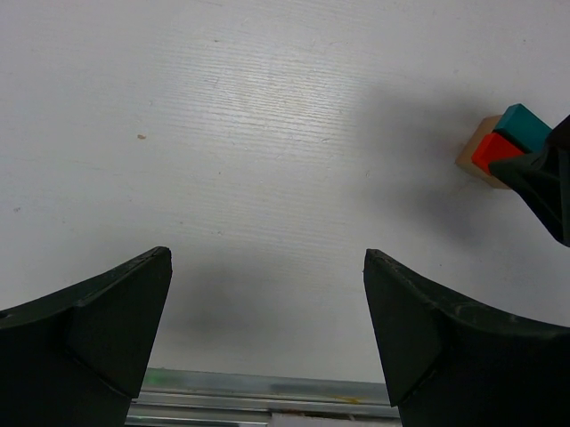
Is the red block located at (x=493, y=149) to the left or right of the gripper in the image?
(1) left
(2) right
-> (2)
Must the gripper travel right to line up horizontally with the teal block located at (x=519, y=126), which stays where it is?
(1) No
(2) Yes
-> (2)
